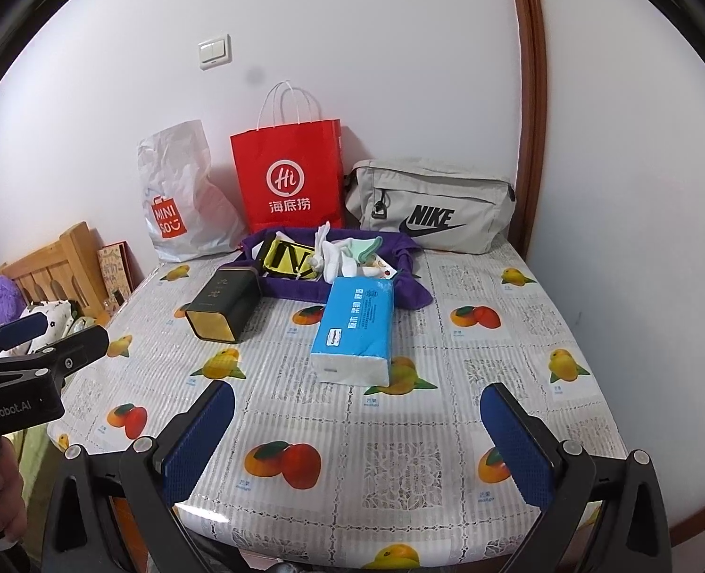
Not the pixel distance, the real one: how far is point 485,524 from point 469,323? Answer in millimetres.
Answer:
293
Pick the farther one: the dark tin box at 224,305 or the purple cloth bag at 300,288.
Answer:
purple cloth bag
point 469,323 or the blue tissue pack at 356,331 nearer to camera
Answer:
blue tissue pack at 356,331
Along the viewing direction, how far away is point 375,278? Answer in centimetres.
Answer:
43.2
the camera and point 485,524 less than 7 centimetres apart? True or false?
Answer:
false
